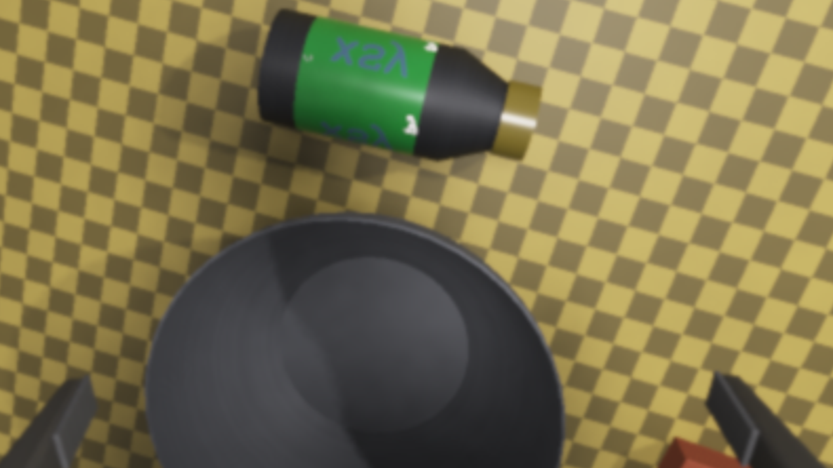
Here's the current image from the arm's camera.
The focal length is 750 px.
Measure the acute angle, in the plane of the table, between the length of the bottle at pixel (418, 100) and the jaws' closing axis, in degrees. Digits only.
12

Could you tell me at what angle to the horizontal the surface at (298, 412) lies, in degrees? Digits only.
47

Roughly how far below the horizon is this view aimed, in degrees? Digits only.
75

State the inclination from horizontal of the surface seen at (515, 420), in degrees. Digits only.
61

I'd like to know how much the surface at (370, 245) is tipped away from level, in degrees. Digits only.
51

